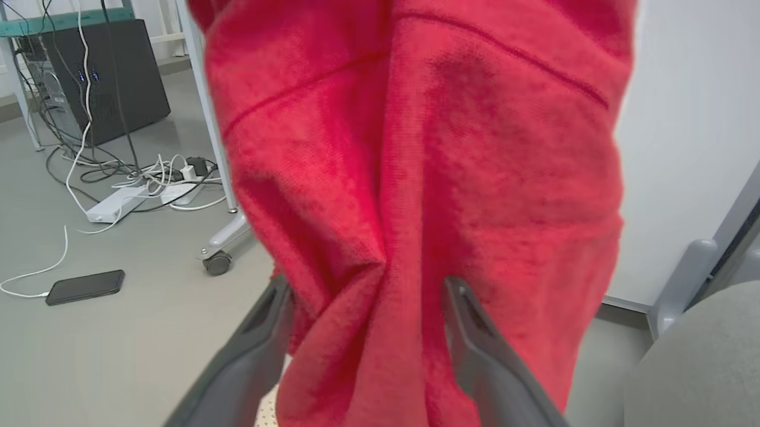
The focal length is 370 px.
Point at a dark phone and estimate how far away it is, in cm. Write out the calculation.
Pixel: (83, 285)
Edge pixels: (48, 294), (123, 280)
Apparent span = sqrt((123 - 48)^2 + (294 - 280)^2) = 76 px
Real span: about 17.0 cm
Depth = focal length * real span / apparent span = 370 * 17.0 / 76 = 82.8 cm
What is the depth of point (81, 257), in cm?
95.1
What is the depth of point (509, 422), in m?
0.07
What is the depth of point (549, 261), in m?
0.11
